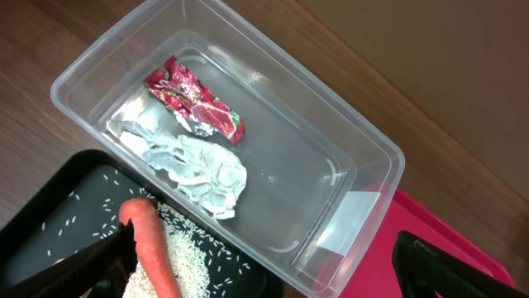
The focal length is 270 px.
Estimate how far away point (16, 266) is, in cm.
27.5
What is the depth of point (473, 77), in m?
0.363
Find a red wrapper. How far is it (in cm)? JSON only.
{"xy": [173, 84], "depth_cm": 34.5}
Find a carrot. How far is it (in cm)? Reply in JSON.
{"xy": [136, 209], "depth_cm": 28.2}
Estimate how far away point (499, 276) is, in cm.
41.0
